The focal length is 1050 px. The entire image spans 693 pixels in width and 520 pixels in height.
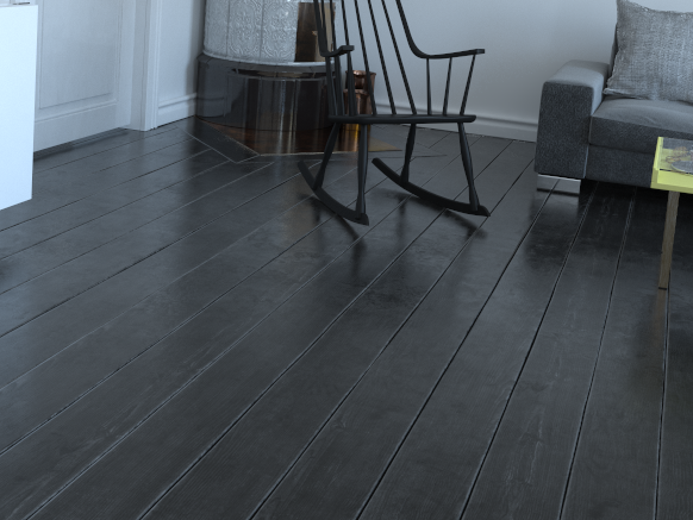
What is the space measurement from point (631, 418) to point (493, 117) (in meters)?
3.39

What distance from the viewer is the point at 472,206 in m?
3.94

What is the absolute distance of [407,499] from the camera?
2.05 metres

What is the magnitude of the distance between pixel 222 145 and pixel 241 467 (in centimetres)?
297

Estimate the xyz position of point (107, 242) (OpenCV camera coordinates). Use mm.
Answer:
(-751, -63, 3412)

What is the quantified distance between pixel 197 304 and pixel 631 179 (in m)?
2.20

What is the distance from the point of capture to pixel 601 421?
2.40 m

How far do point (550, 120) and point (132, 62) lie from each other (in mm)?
2032

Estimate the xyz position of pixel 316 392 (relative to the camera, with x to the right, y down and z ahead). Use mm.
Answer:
(-66, 293, 2462)

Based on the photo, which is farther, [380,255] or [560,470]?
[380,255]

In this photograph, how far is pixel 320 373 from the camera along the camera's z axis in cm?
256

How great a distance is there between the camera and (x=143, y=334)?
2716mm

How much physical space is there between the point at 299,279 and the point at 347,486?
3.88ft

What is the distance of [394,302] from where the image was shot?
3056mm

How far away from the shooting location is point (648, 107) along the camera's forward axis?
445cm

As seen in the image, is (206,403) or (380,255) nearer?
(206,403)

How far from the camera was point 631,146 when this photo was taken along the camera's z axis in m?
4.31

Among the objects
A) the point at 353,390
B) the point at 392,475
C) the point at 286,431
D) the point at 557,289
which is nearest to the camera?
the point at 392,475

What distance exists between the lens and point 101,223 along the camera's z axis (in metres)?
3.61

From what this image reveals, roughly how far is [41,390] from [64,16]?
8.13 feet

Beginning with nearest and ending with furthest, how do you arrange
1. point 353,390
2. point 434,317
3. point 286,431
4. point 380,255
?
point 286,431
point 353,390
point 434,317
point 380,255

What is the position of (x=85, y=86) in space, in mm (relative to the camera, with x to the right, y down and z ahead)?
(-1159, -772, 4688)
